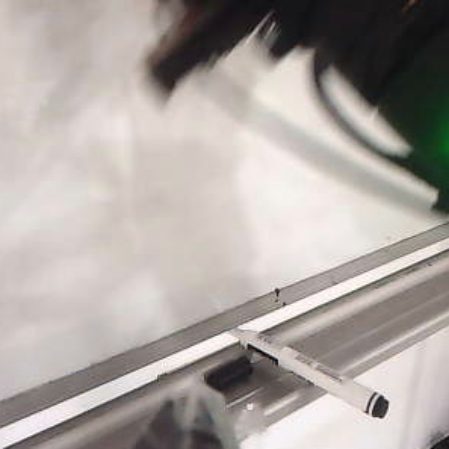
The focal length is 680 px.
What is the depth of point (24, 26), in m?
0.334
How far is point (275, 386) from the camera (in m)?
0.486
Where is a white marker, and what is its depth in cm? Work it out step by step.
Position in the image: (310, 366)
Opposite edges: (238, 330), (386, 411)
Size in pixels = √((386 − 238)² + (411 − 330)²) = 169 px
Actual size ≈ 11.9 cm
Depth = focal length × actual size / size in pixels = 680 × 11.9 / 169 = 47.9 cm
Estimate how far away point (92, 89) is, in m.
0.370
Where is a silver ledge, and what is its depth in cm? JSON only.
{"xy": [126, 366], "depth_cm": 45.6}
